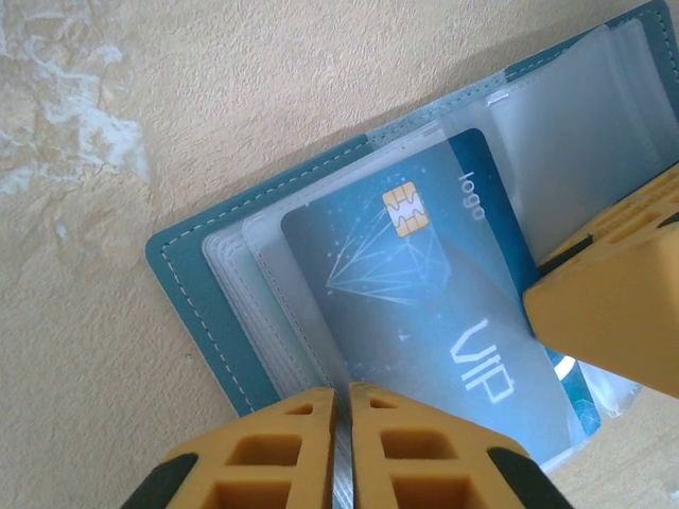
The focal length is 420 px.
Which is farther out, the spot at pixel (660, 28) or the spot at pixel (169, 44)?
the spot at pixel (660, 28)
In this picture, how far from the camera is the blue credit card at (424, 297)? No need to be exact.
97 mm
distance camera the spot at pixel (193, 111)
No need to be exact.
95 mm
